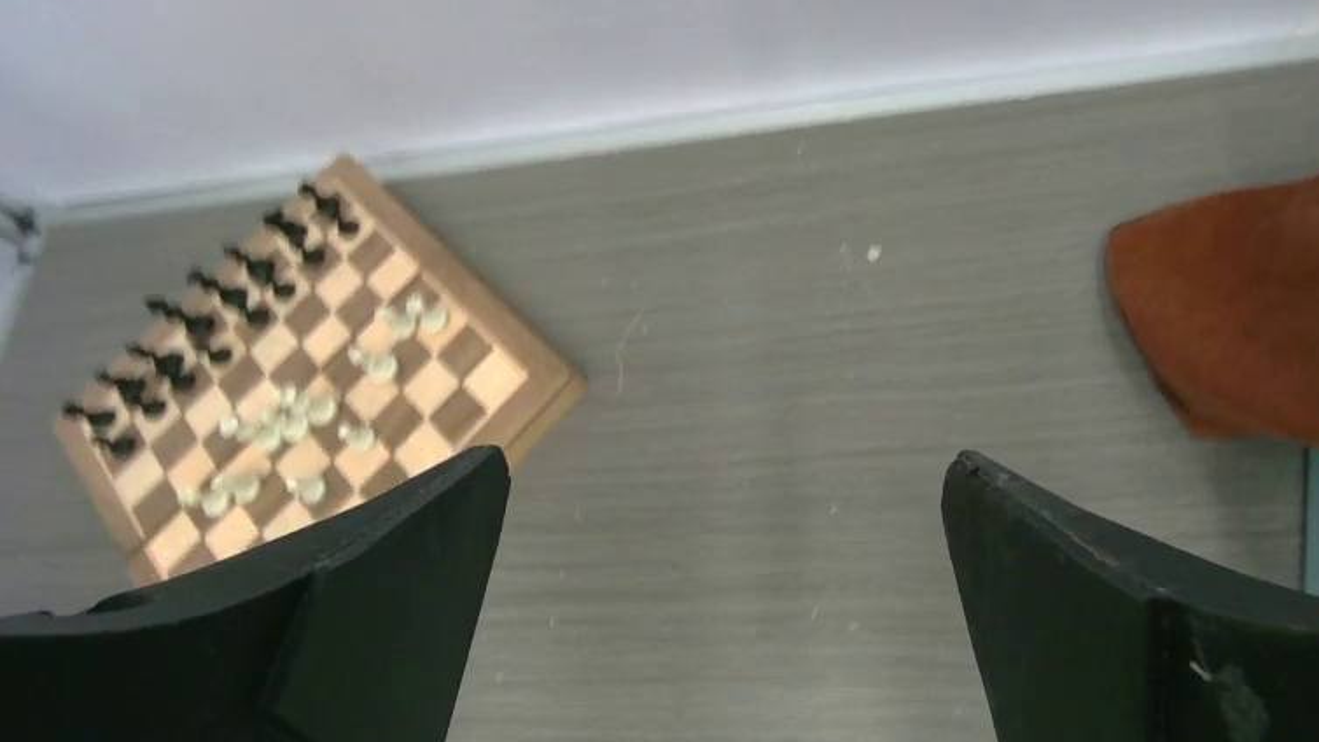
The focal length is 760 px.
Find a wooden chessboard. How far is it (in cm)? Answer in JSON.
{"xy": [481, 389], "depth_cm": 47.3}
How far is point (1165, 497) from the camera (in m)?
0.393
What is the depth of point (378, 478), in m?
0.466
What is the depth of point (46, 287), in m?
0.631
